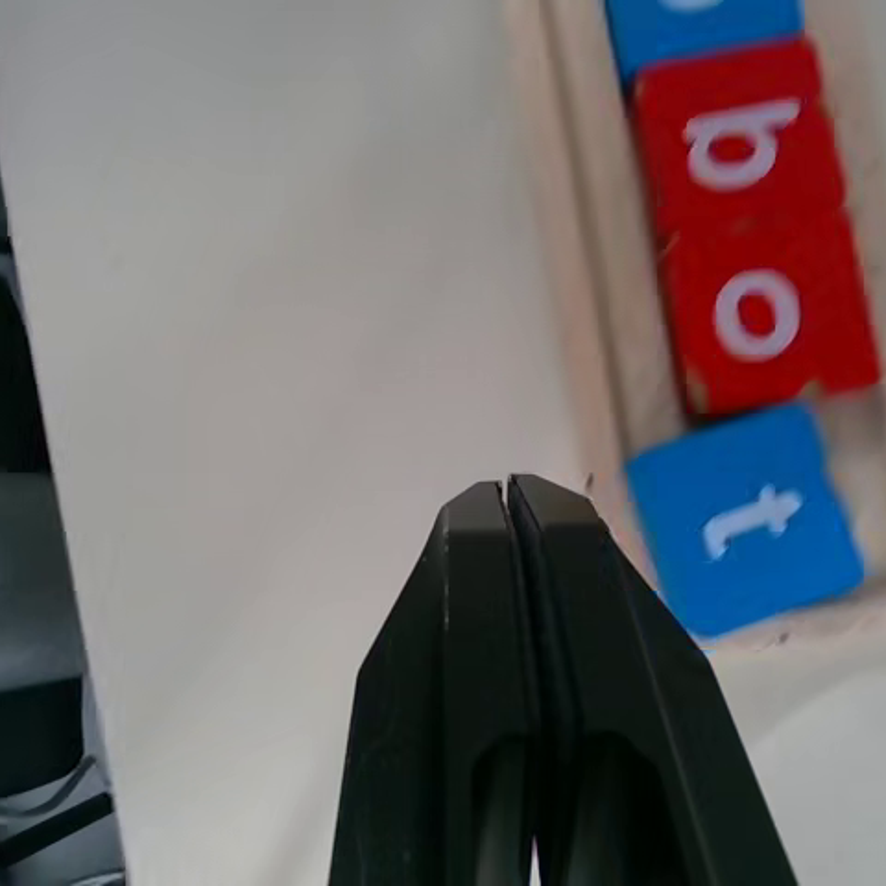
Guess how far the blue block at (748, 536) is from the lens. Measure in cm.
11.9
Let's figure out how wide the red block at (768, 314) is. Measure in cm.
3.1
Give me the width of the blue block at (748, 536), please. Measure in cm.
3.1
